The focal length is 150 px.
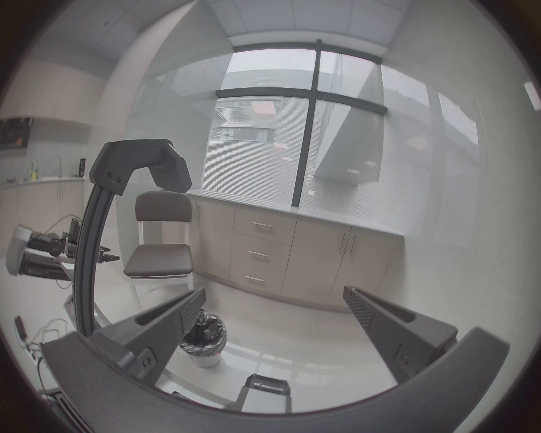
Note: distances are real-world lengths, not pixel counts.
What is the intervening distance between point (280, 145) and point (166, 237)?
148.7 cm

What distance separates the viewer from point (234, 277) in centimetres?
115.7

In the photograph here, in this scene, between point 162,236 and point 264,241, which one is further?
point 162,236

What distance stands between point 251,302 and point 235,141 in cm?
162.1

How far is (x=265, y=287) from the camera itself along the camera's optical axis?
1.108 metres

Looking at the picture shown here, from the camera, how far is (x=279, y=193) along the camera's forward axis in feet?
4.859

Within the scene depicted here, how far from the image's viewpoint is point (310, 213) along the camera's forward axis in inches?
40.68

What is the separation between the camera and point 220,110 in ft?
4.890

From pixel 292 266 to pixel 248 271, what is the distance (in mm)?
352

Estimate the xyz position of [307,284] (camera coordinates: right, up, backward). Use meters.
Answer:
(0.283, -0.509, -1.025)

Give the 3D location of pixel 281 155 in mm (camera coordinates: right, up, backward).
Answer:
(118, 621, -1409)

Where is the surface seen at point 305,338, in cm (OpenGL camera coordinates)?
(23.7, -82.6, -80.6)

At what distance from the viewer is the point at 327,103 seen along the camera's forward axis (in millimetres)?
1203

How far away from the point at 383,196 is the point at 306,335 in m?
1.352

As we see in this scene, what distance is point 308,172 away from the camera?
4.418 ft

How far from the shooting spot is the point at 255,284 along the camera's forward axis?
1124 mm

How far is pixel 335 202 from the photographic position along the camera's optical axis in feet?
4.374

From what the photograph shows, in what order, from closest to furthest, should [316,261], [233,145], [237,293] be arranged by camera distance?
1. [316,261]
2. [237,293]
3. [233,145]

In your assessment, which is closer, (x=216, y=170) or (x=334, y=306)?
(x=334, y=306)

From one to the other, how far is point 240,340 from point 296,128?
5.968 feet

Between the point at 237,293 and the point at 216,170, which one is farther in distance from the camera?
the point at 216,170

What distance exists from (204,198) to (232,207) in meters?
0.259

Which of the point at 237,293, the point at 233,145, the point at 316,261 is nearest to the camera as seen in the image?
the point at 316,261
